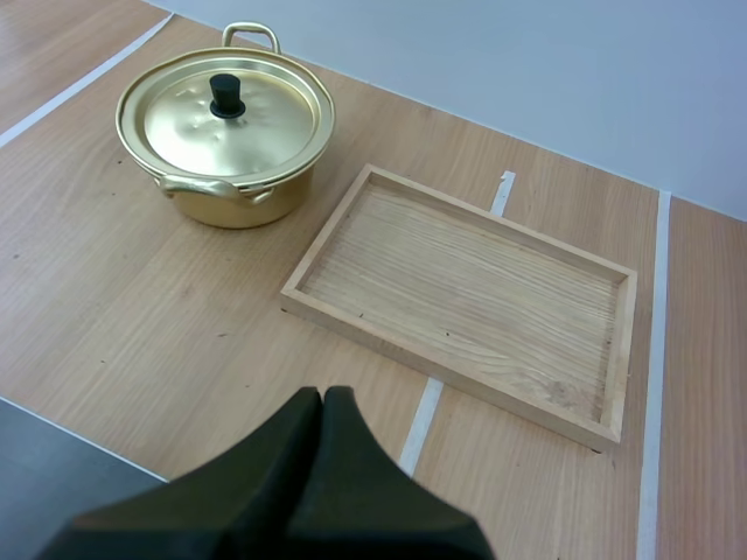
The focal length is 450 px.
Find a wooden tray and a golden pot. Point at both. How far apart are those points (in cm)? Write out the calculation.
Wooden tray: pixel (332, 316), depth ≈ 33.2 cm
Golden pot: pixel (228, 133), depth ≈ 34.6 cm
Difference in the image plane ≈ 16.2 cm
Depth difference = 34.6 - 33.2 = 1.4 cm
Straight-line distance = √(difference in the image plane² + depth difference²) = √(16.2² + 1.4²) = 16.3 cm
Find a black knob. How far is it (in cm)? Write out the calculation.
Location: (228, 93)
Edge pixels: (226, 73), (228, 117)
Apparent size = √((228 - 226)² + (117 - 73)²) = 44 px
True size ≈ 3.2 cm
Depth = focal length × true size / apparent size = 450 × 3.2 / 44 = 32.7 cm
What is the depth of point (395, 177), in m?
0.414
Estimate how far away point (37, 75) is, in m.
0.465
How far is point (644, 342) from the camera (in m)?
0.379
